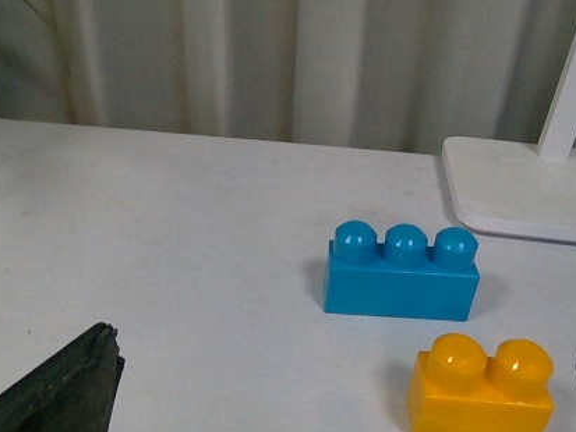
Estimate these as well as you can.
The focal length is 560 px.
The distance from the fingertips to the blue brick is 0.257 metres.
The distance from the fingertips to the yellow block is 0.193 metres.
